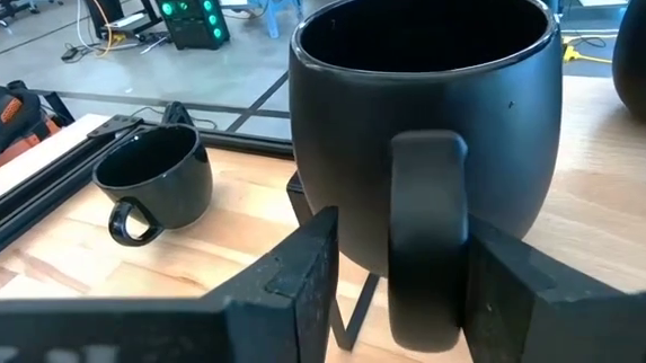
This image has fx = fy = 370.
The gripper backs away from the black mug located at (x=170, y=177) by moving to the right.
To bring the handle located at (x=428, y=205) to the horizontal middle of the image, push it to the left.
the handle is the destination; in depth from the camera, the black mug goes closer
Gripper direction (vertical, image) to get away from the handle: down.
